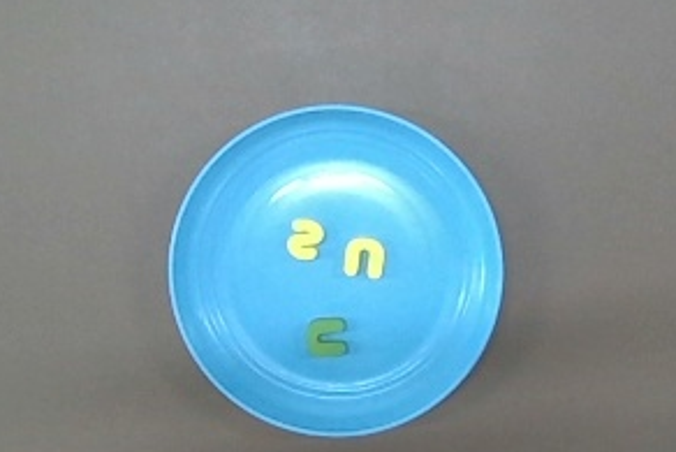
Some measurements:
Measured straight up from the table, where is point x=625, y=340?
Its height is 0.0 centimeters.
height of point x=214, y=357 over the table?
Its height is 1.9 centimeters.
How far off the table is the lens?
The camera is at 55.1 centimeters.
